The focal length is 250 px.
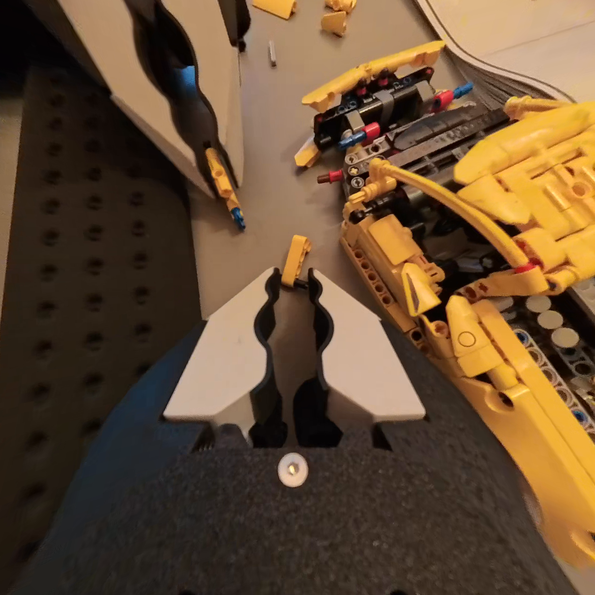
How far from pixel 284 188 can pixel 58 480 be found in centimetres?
19.7

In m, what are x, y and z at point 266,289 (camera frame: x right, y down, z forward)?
(-0.014, -0.004, 0.113)

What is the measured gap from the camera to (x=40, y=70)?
0.179 m

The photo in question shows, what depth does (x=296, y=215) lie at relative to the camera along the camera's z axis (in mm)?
169

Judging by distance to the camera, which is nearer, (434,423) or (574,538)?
(434,423)

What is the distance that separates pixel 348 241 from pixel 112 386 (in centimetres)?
14.7

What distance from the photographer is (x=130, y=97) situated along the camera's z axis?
0.123m

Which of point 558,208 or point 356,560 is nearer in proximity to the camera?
point 356,560

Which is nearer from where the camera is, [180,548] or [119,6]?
[180,548]

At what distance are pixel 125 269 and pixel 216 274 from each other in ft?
0.163

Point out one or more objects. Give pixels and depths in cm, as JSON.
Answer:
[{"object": "open instruction booklet", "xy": [515, 32], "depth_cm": 19.0}, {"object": "small grey pin", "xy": [273, 53], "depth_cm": 20.2}]

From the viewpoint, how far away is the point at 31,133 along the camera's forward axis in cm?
16.4

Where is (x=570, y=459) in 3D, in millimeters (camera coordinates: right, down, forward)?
(92, 55, 84)

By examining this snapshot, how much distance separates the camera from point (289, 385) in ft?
0.464

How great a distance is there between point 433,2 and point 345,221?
22.8 cm

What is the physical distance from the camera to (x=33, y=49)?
0.605 ft

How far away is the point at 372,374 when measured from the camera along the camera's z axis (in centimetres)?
7.4

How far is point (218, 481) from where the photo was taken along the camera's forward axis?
0.157ft
